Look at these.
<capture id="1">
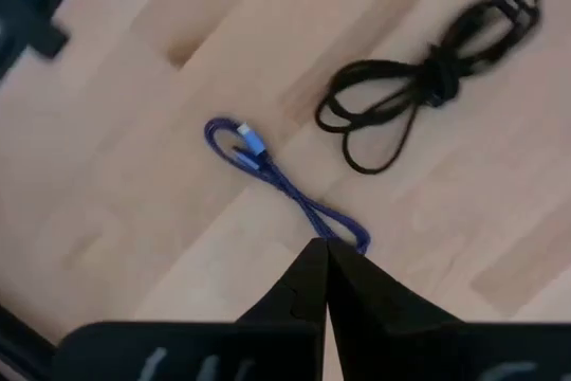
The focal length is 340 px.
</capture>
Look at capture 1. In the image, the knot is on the right.
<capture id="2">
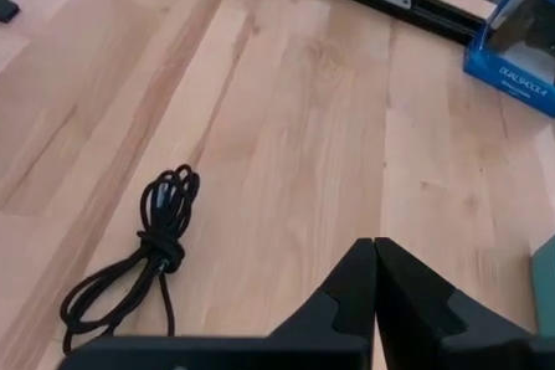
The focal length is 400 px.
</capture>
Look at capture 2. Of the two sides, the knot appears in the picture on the left.
